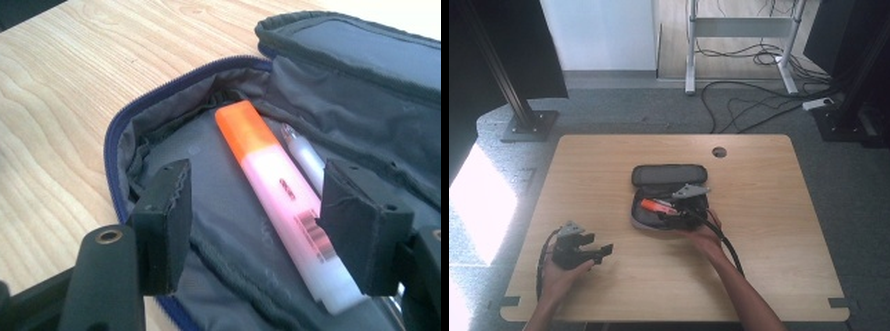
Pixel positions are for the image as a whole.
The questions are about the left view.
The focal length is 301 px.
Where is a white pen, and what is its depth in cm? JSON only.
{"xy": [306, 160], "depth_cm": 16.1}
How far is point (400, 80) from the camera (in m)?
0.148
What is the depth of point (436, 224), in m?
0.139
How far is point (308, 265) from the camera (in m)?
0.125
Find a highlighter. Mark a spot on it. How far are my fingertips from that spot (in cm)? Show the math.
Where the fingertips would meet: at (256, 182), depth ≈ 11.2 cm
Highlighter: at (278, 193), depth ≈ 14.3 cm
Forward = object depth − fingertip depth = 14.3 − 11.2 = 3.1 cm
Right of the fingertips ≈ 1.3 cm
Down from the fingertips ≈ 0.7 cm
Distance = √(forward² + right² + down²) = √(3.1² + 1.3² + 0.7²) = 3.4 cm
